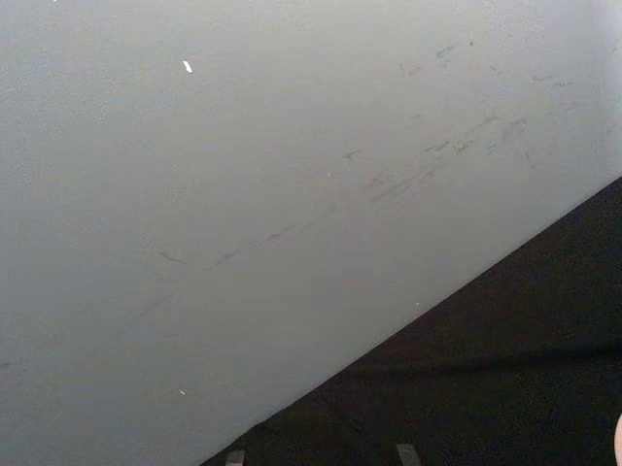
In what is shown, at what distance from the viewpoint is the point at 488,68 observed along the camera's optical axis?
46.2cm

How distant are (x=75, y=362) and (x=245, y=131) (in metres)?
0.279

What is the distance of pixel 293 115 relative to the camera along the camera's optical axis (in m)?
0.391

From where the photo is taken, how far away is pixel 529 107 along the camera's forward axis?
0.493 m

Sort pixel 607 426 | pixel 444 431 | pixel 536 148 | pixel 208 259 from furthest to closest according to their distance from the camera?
pixel 536 148 > pixel 208 259 > pixel 444 431 > pixel 607 426

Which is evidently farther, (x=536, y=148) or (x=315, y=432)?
(x=536, y=148)

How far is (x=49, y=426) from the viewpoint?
1.225 ft

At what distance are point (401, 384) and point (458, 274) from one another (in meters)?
0.177

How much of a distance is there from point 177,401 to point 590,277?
1.546 feet

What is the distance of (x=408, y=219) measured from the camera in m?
0.462

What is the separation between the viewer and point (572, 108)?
0.522 meters

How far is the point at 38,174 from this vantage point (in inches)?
12.93

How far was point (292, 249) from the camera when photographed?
0.416 meters

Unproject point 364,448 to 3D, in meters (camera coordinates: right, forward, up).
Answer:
(0.048, 0.348, -0.203)

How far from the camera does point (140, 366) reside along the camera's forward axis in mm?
387

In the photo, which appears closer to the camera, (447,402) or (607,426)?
(607,426)

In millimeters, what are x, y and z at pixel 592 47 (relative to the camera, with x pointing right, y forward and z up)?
(378, 513, 244)

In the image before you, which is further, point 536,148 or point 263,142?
point 536,148

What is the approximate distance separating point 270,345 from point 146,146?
24.5cm

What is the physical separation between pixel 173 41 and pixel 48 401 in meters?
0.363

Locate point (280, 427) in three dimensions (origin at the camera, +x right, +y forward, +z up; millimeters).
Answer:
(-35, 419, -221)

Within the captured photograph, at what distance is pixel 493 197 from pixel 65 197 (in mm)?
486

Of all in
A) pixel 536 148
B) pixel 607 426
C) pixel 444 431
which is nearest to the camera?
pixel 607 426
